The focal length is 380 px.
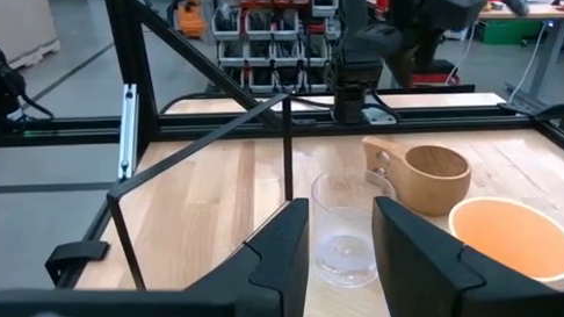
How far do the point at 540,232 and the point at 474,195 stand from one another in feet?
0.827

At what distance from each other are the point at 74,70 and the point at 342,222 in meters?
3.647

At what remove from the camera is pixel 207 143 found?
11.54 inches

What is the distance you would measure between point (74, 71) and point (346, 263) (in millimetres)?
3677

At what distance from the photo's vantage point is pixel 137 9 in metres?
0.549

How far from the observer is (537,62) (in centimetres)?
272.6

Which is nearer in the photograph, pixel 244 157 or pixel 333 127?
pixel 244 157

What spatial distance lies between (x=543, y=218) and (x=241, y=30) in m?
2.003

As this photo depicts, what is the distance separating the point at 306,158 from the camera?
1.999 ft

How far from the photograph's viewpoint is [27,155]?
2284 millimetres

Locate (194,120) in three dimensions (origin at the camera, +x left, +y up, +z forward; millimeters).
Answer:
(160, 71, 695)

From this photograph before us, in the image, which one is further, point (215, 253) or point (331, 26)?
point (331, 26)

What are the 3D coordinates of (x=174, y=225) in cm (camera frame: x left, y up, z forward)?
(13.4, -8.4, 48.0)

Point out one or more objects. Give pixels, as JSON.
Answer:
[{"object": "small clear cup", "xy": [345, 229]}]

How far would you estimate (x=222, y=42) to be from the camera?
214.0 centimetres

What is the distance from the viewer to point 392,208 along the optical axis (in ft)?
0.308

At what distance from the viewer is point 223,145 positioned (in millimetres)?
652

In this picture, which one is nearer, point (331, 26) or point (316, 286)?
point (316, 286)
